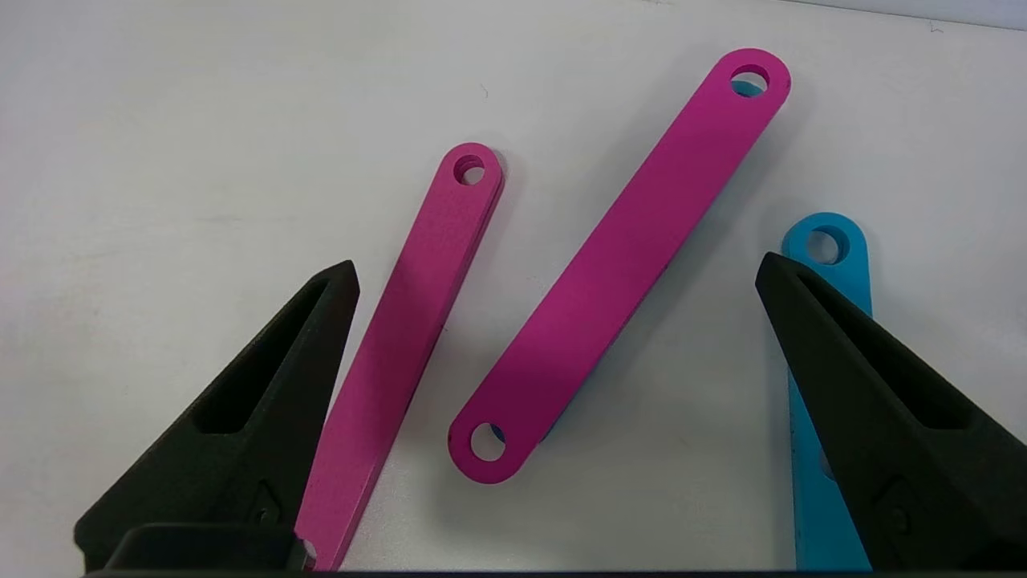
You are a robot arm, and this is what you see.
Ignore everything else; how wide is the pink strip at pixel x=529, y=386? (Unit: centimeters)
2.0 cm
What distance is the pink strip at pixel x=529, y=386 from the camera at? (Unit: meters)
0.127 m
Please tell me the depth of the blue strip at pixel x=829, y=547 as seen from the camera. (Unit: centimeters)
11.4 cm
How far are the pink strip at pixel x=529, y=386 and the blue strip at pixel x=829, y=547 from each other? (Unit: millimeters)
75 mm
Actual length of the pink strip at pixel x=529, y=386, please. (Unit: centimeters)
13.0 cm
